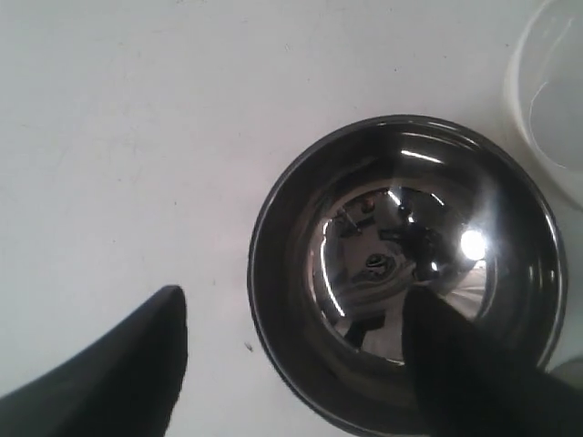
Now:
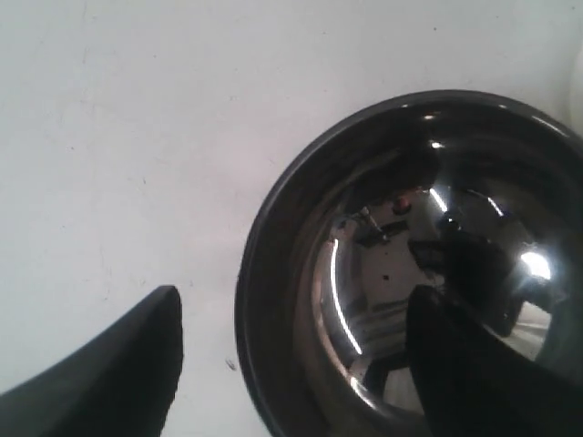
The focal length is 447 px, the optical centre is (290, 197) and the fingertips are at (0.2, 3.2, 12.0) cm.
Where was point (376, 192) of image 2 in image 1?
[349, 195]
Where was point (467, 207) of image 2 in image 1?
[417, 200]
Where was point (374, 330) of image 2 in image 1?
[354, 299]
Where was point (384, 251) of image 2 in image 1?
[359, 235]
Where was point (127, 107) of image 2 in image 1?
[161, 143]
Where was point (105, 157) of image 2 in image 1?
[144, 184]
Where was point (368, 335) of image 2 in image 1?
[350, 300]
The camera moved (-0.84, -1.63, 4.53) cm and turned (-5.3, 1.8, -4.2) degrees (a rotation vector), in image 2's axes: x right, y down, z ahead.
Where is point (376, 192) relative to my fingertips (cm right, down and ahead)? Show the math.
Match in image 1: (349, 195)
Lens distortion: small
Without the rotation = (349, 195) rotated by (5.3, -1.8, 4.2) degrees = (336, 157)
Parallax in x = 336 - 376 = -40 px
Pixels from centre = 336 - 290 = 46 px
Depth = (focal length · move right - pixels from centre · move ahead) / parallax = (447 · (-0.84) - 46 · 4.53) / (-40) = (-375.48 - 208.38) / (-40) = -583.86 / (-40) = 14.6 cm
Right of the camera = (x - centre x) · depth / focal length = (376 - 290) · 14.6 / 447 = 2.8 cm
Down from the camera = (y - centre y) · depth / focal length = (192 - 197) · 14.6 / 447 = -0.2 cm
Offset = (right, down, depth) - fingertips = (2.8, -0.2, 14.6) - (0.2, 3.2, 12.0) = (2.6, -3.4, 2.6) cm
If I closed now, would that point be between the fingertips? no
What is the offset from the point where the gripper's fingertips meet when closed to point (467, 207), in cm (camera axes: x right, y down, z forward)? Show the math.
Match in image 1: (417, 200)
Lens distortion: small
Without the rotation = (417, 200) rotated by (5.3, -1.8, 4.2) degrees = (403, 167)
Parallax in x = 403 - 467 = -64 px
Pixels from centre = 403 - 290 = 113 px
Depth = (focal length · move right - pixels from centre · move ahead) / parallax = (447 · (-0.84) - 113 · 4.53) / (-64) = (-375.48 - 511.89) / (-64) = -887.37 / (-64) = 13.9 cm
Right of the camera = (x - centre x) · depth / focal length = (467 - 290) · 13.9 / 447 = 5.5 cm
Down from the camera = (y - centre y) · depth / focal length = (207 - 197) · 13.9 / 447 = 0.3 cm
Offset = (right, down, depth) - fingertips = (5.5, 0.3, 13.9) - (0.2, 3.2, 12.0) = (5.3, -2.9, 1.9) cm
If I closed now, would that point be between the fingertips? no
